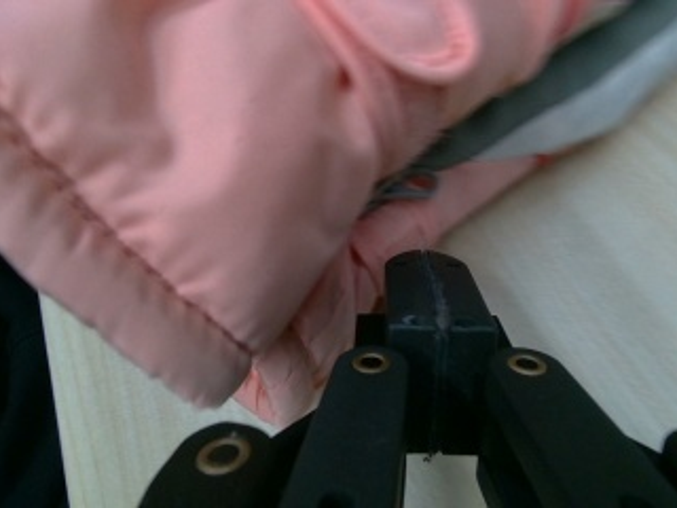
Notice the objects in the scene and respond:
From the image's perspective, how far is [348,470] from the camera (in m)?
0.05

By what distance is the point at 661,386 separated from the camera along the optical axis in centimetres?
10.6

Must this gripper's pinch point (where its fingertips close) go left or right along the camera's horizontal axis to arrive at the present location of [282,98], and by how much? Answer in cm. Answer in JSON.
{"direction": "left", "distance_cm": 2.9}

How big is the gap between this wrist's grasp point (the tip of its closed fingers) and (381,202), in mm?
24

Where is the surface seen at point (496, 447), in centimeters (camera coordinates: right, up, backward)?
(2.4, -3.0, -6.9)

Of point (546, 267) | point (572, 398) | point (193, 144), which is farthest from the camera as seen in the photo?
point (546, 267)

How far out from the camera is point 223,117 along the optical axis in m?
0.09

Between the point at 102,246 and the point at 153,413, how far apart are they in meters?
0.08

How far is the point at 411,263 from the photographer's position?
0.320ft

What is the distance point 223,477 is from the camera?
0.178 feet

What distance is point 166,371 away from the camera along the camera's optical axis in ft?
0.26

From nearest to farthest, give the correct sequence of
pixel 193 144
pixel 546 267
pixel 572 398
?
pixel 572 398
pixel 193 144
pixel 546 267

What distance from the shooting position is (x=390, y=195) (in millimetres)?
118

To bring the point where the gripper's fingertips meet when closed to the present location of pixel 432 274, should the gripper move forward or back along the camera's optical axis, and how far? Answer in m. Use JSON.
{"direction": "back", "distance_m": 0.018}

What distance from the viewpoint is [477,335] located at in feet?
0.24

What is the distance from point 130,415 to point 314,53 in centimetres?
11.7

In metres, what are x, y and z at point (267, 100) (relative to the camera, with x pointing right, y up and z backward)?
(-0.014, 0.030, -0.092)

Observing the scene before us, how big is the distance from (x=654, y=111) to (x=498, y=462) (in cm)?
12.4

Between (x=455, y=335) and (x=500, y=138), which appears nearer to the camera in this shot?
(x=455, y=335)

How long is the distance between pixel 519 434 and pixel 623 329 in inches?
2.97

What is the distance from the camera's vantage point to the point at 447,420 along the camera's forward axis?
77mm

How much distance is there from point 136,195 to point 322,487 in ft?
0.17

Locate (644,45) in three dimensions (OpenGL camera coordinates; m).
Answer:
(0.095, 0.065, -0.135)

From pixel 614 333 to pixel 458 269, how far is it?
2.10 inches

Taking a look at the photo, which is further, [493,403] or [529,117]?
[529,117]

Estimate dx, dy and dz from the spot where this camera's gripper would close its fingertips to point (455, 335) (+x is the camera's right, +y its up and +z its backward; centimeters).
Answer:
(0.1, -0.5, 3.7)

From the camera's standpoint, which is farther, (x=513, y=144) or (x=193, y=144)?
(x=513, y=144)
